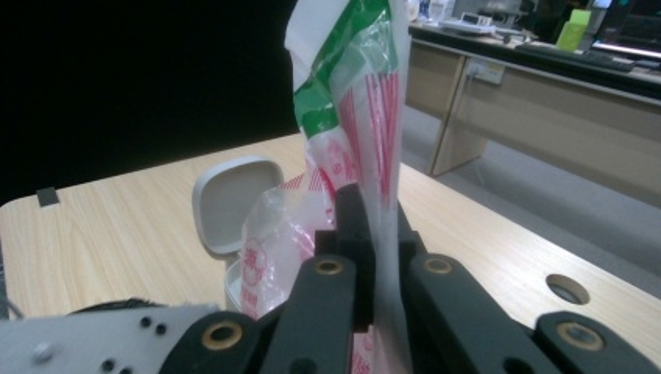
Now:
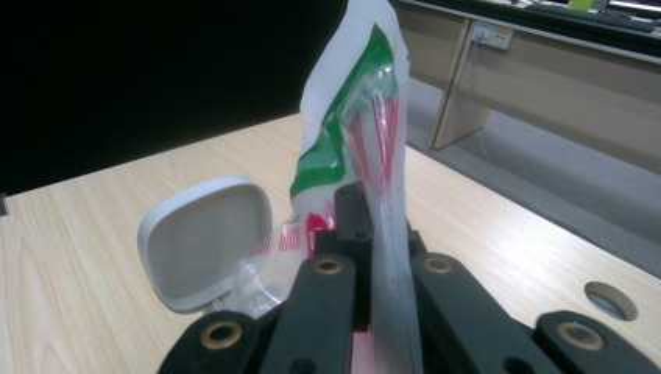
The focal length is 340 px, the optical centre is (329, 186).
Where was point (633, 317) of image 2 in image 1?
[586, 301]
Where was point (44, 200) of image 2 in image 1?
[88, 192]
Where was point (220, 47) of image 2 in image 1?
[239, 73]
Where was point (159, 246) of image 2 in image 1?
[206, 200]
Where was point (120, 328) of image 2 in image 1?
[154, 289]
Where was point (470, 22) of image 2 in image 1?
[465, 59]
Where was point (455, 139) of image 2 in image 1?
[453, 167]
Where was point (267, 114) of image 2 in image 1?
[276, 134]
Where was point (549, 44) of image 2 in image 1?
[538, 80]
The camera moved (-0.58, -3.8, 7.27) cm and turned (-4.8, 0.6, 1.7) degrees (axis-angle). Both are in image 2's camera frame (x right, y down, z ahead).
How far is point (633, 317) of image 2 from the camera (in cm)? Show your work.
Match in image 1: (586, 301)
Lens distortion: small
With the camera's turn undone = (586, 301) rotated by (4.8, -0.6, -1.7) degrees = (577, 262)
Parallax in x = 577 − 633 = -56 px
Pixels from centre = 577 − 329 = 248 px
Depth = (focal length × move right − pixels from centre × move ahead) / parallax = (340 × (-0.58) − 248 × 7.27) / (-56) = (-197.2 − 1802.96) / (-56) = -2000.16 / (-56) = 35.7 cm
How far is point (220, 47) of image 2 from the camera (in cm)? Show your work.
Match in image 1: (239, 73)
Lens distortion: small
With the camera's turn undone = (239, 73) rotated by (4.8, -0.6, -1.7) degrees = (228, 43)
Parallax in x = 228 − 220 = 8 px, too small to triangulate
Depth by eye ≈ 66.0 cm
